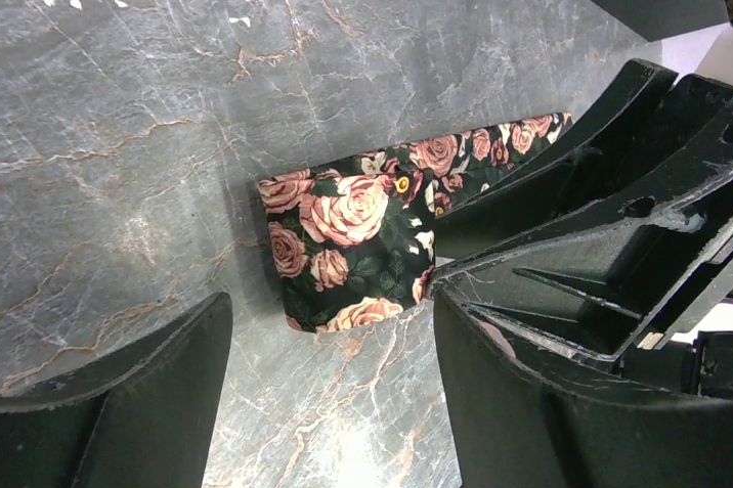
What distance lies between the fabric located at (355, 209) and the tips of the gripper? approx. 3.4 centimeters
